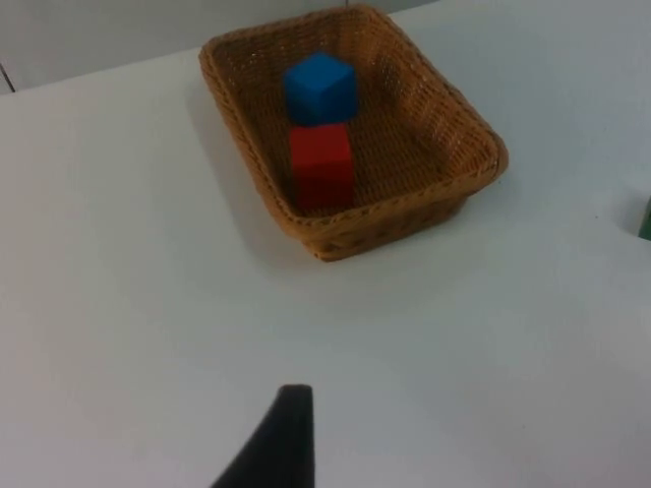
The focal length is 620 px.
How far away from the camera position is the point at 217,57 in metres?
0.615

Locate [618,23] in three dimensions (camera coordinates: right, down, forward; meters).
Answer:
(0.336, -0.269, 0.731)

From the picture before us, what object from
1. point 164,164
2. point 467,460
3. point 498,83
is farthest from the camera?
point 498,83

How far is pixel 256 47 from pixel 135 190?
0.193 meters

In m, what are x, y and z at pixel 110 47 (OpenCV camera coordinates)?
(-0.244, -0.231, 0.699)

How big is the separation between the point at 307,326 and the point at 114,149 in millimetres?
292

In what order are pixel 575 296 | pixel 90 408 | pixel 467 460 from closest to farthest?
1. pixel 467 460
2. pixel 90 408
3. pixel 575 296

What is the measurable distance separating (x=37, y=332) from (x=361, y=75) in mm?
402

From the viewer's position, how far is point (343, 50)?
0.667 meters

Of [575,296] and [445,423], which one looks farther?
[575,296]

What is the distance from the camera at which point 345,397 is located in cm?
43.7

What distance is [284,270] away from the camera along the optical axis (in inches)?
20.17

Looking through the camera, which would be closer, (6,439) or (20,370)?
(6,439)

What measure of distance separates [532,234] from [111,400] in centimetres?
35.6

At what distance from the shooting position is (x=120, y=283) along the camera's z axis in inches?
20.15

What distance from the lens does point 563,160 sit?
58.4cm

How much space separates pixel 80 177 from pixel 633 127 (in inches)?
20.99

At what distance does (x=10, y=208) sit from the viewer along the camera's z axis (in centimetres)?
57.4

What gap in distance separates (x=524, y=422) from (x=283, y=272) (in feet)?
0.706

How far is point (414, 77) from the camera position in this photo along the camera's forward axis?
0.587 m

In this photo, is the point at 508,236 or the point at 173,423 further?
the point at 508,236

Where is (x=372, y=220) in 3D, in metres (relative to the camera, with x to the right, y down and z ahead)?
(0.032, -0.026, 0.460)

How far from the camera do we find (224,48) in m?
0.625
